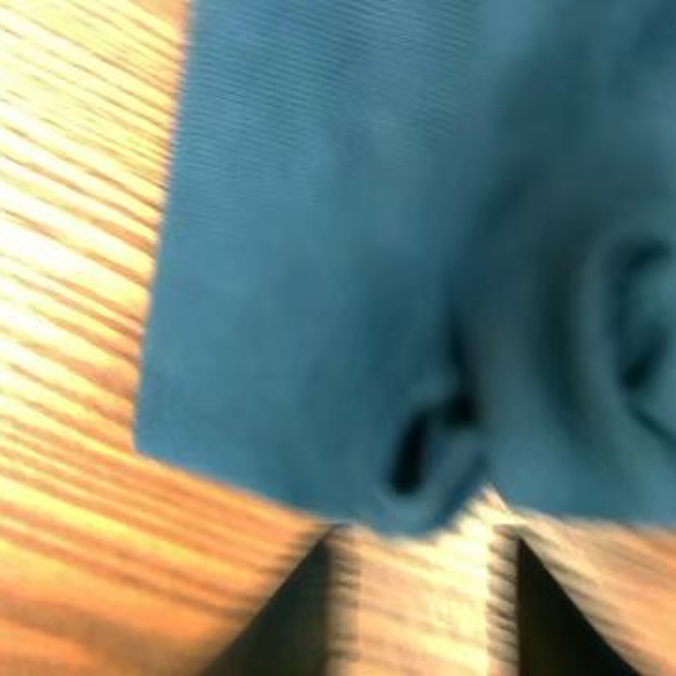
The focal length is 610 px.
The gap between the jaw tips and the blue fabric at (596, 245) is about 101 mm.
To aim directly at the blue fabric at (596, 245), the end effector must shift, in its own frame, up.
